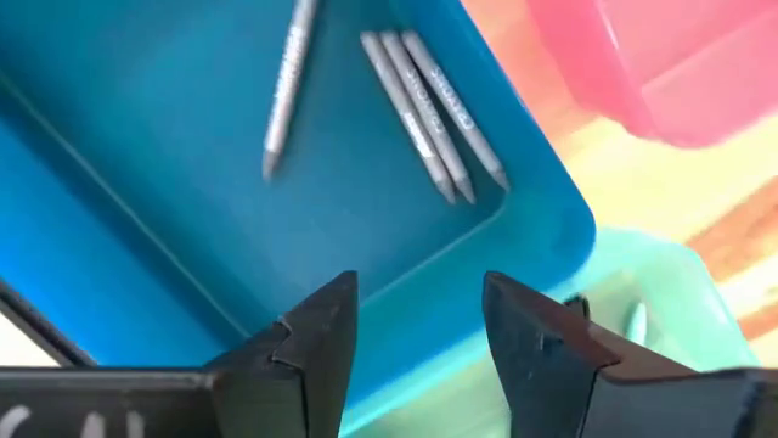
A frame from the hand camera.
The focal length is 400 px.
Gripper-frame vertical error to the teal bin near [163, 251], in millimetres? down by 30 mm
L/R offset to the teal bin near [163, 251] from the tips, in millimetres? left by 132 mm
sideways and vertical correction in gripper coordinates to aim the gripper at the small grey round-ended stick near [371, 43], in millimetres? left by 20 mm, then up by 71 mm
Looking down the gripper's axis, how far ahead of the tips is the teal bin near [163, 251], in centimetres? about 9.4 cm
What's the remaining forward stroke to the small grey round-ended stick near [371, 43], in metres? about 0.098 m
